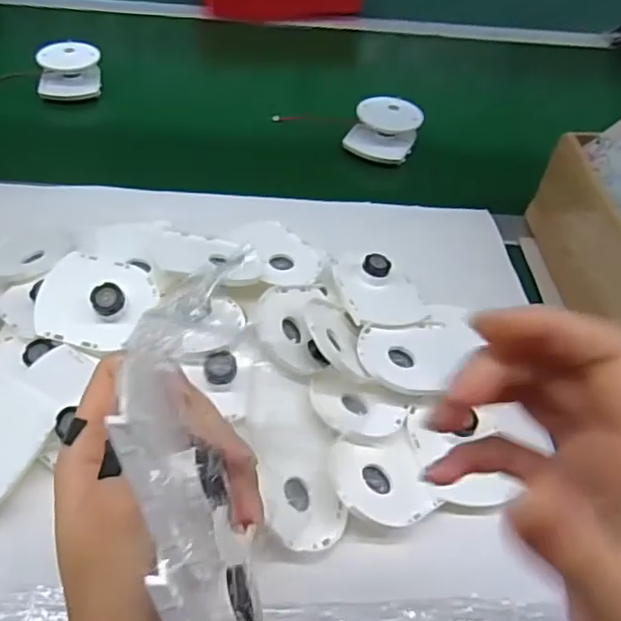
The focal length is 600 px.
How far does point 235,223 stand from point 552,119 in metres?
0.654

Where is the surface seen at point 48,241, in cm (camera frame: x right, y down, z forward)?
(-20.0, -5.3, 44.0)

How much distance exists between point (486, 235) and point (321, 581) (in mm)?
319

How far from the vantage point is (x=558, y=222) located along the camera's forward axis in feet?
1.579

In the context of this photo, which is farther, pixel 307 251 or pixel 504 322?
pixel 307 251

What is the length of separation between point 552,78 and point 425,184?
0.229m

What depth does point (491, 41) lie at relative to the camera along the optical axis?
85.2 cm

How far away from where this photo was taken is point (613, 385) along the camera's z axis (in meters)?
0.173

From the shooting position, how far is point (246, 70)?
2.761ft

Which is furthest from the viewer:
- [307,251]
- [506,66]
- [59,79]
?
[506,66]

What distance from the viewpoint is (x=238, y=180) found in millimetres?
782

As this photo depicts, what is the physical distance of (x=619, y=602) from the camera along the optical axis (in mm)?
142

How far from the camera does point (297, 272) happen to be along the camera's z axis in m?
0.420

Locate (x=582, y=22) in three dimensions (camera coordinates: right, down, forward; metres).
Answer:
(0.395, -0.420, 0.874)

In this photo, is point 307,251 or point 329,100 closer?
point 307,251

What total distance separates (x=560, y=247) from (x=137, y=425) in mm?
409

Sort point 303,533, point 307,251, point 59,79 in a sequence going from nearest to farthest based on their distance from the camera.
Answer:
1. point 303,533
2. point 307,251
3. point 59,79

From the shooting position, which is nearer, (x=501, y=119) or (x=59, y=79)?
(x=59, y=79)

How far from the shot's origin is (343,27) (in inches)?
33.17

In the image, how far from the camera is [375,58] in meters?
0.870

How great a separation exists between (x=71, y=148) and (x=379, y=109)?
0.364 metres

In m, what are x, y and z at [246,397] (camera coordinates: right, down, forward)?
(-0.038, 0.050, 0.350)

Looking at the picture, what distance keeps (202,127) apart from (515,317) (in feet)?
2.151
